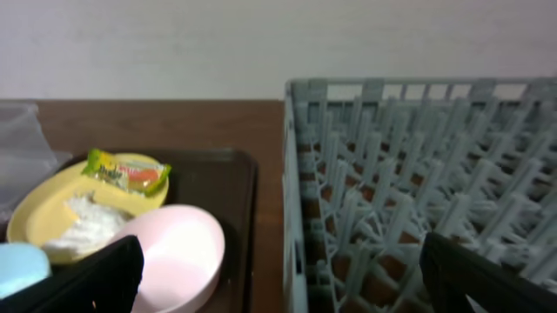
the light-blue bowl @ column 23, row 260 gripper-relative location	Left by 24.5cm, down by 13.5cm, forward by 13.1cm.
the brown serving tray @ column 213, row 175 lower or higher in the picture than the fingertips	Higher.
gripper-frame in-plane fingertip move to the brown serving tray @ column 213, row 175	Left by 9.6cm, down by 13.3cm.
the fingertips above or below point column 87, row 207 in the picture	Below.
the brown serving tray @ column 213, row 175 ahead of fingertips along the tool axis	30.4cm.
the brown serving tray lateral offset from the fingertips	Left by 9.6cm.
